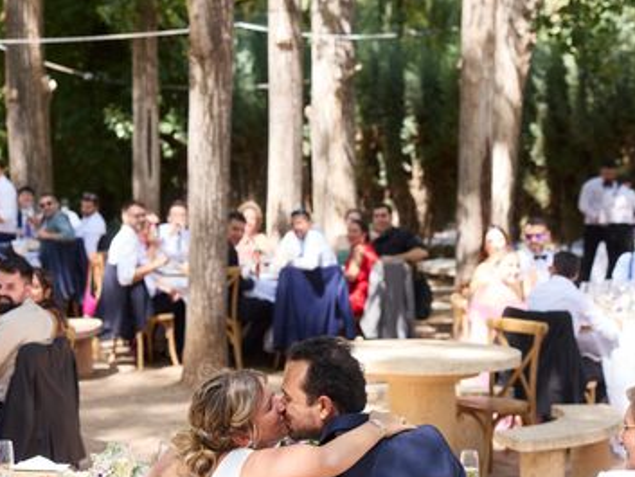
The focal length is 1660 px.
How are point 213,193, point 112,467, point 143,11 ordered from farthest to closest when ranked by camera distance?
point 143,11 > point 213,193 > point 112,467

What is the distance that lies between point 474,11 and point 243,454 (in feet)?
41.2

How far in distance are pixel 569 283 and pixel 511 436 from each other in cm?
241

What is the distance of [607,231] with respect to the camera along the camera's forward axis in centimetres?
1812

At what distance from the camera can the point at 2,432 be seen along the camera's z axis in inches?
280

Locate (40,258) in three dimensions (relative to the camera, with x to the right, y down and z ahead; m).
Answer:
(-2.50, 0.18, 14.95)

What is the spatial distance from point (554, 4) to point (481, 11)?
9816 millimetres

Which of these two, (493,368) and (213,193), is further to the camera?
(213,193)

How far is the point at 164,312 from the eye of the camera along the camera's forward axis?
43.6 feet

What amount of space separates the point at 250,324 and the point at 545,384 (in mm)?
4334

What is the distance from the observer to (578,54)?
1986cm

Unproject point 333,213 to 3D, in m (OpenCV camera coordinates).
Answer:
(0.18, -0.28, 18.20)

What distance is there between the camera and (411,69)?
79.2 ft

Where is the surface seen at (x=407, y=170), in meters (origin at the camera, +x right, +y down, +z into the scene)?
(1.33, -1.01, 24.47)

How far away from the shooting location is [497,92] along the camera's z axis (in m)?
17.7

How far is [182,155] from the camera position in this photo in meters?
27.1

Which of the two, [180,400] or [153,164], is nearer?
[180,400]

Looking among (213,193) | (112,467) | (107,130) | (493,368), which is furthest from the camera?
(107,130)

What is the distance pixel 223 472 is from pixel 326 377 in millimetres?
372

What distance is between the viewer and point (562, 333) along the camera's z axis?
9124mm

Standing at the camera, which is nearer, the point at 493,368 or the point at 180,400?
the point at 493,368

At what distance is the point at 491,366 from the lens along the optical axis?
814 centimetres

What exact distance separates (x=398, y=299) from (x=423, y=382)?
4452mm
